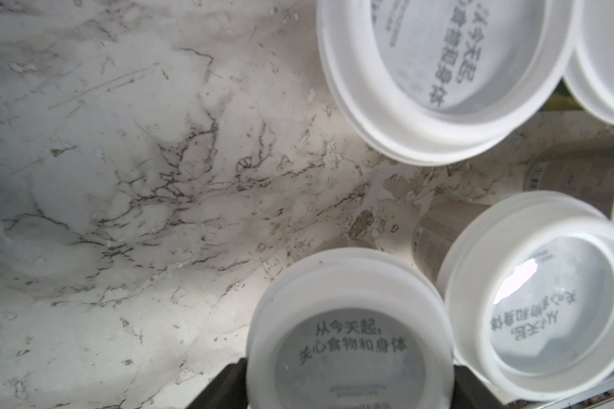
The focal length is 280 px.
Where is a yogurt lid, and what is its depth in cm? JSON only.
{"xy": [446, 47], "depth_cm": 7.3}
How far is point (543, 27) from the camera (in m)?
0.072
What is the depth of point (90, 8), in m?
0.121
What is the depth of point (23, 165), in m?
0.130
